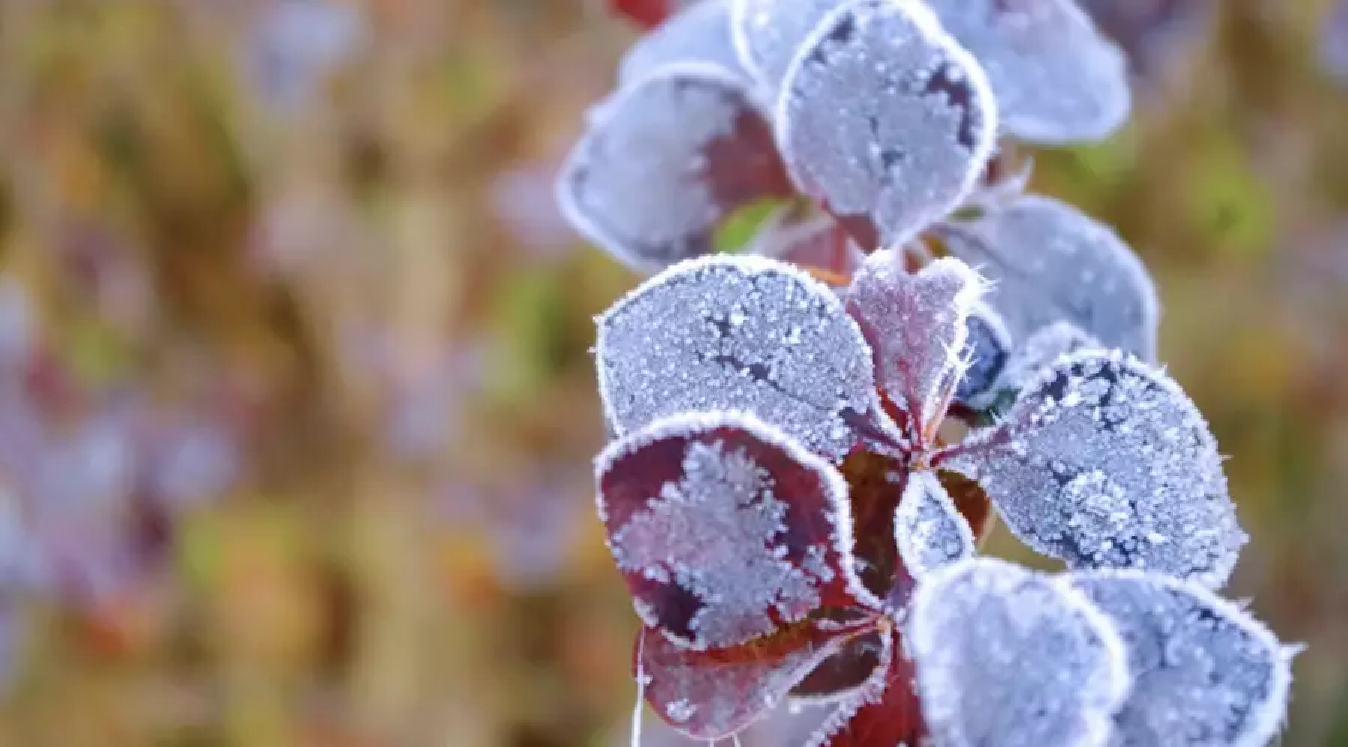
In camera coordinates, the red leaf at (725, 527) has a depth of 140 mm.
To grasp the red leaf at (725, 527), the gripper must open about 16 mm.
